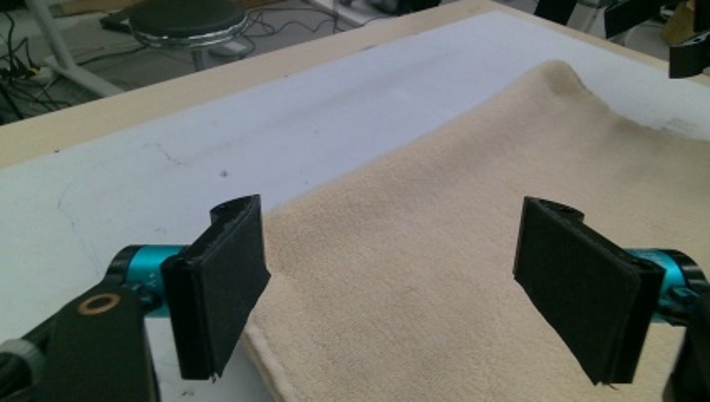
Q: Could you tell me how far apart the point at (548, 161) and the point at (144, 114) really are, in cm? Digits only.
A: 33.2
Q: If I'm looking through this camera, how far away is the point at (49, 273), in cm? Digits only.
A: 19.4
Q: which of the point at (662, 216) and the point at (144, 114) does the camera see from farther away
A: point at (144, 114)
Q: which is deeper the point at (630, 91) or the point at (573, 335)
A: point at (630, 91)
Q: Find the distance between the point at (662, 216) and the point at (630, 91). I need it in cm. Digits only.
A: 23.0
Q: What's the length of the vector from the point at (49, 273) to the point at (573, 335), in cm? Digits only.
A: 24.2
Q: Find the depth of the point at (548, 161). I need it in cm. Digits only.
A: 26.2
